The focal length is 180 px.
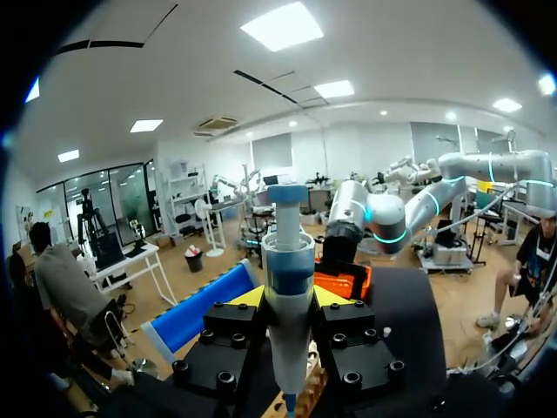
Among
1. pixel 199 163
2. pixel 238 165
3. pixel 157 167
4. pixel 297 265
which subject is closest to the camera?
pixel 297 265

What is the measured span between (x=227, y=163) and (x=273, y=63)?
435.2 centimetres

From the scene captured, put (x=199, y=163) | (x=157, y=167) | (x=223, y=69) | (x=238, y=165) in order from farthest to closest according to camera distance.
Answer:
(x=238, y=165) → (x=199, y=163) → (x=157, y=167) → (x=223, y=69)

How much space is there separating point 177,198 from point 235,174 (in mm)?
2434

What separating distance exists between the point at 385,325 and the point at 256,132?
218.93 inches

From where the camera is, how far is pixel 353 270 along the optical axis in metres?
0.345

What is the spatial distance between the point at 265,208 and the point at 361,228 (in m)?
1.952

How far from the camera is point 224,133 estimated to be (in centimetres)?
449.4

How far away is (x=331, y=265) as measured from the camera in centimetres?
36.7

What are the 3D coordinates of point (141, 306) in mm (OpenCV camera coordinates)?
(-1785, 1079, 1537)

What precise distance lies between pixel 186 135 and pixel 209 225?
2.800 m

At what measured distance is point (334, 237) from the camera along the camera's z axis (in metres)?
0.362

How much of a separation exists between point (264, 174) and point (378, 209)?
20.295ft

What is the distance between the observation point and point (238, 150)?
597.2cm

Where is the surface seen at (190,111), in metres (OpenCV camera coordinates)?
(-1.735, -1.911, 2.563)

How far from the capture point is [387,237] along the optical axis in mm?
433

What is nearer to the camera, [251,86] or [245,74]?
[245,74]

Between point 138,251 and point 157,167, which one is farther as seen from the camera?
point 157,167

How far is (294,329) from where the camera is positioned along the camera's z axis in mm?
89

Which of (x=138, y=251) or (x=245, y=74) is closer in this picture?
(x=138, y=251)

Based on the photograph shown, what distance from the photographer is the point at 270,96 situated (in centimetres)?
271.1

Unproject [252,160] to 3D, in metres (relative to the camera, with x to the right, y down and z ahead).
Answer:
(-1.264, -2.100, 6.479)

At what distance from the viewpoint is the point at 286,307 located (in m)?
0.088
